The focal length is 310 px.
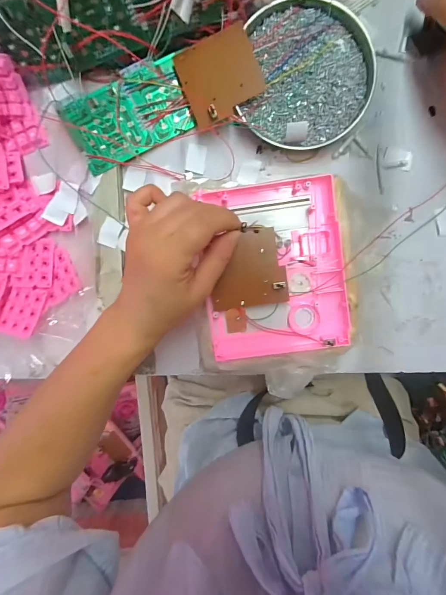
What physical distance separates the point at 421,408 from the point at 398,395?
29.0 centimetres

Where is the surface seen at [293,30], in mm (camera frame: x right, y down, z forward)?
(67, -253, 286)

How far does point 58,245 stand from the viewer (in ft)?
1.10

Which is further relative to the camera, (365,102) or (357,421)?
(357,421)

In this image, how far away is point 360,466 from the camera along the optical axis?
0.899 feet

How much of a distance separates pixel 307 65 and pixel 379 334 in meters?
0.28

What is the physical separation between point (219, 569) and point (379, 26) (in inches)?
18.91

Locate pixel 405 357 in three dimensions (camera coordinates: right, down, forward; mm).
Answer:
(195, 64, 332)

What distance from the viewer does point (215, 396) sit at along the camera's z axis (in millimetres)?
430

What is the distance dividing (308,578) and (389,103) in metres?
0.40

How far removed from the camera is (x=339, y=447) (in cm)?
31.1

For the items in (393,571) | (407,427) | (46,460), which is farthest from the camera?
(407,427)

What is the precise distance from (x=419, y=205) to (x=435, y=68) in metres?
0.13

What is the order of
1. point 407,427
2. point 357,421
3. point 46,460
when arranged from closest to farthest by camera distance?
1. point 46,460
2. point 357,421
3. point 407,427

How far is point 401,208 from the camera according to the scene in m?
0.32

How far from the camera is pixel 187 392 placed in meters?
0.44

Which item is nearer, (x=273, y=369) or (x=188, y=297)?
(x=188, y=297)

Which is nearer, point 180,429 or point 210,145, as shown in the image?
point 210,145

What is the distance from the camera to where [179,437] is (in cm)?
44.1

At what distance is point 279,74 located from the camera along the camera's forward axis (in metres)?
0.30

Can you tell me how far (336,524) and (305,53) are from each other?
397mm

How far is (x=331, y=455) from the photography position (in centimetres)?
29.3

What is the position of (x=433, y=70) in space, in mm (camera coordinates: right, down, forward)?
(206, -223, 292)
